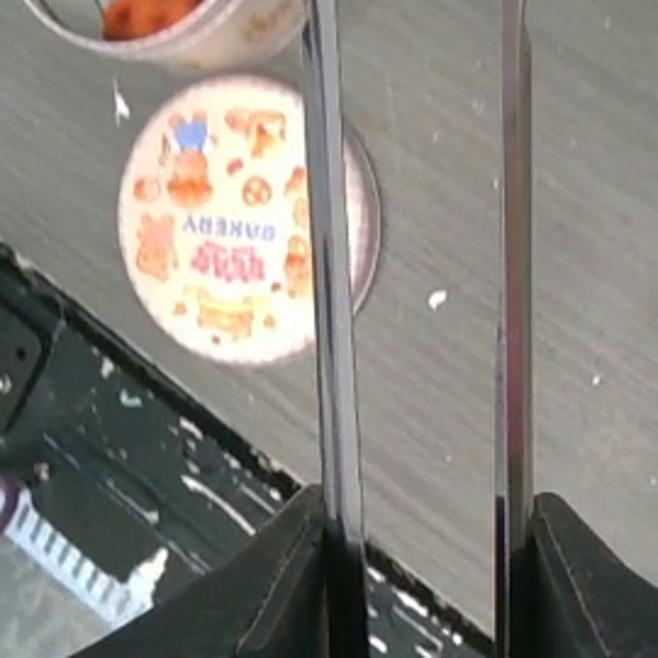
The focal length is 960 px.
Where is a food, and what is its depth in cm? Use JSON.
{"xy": [147, 10], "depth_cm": 42.0}
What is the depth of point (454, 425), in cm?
43.8
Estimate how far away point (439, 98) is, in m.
0.417
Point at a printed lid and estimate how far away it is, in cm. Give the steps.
Pixel: (210, 210)
Opposite edges: (206, 82), (222, 362)
Size in pixels = sqrt((222 - 206)^2 + (362 - 82)^2) = 280 px
Actual size: about 12.9 cm
Depth = focal length * actual size / size in pixels = 960 * 12.9 / 280 = 44.2 cm
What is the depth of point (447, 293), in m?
0.430
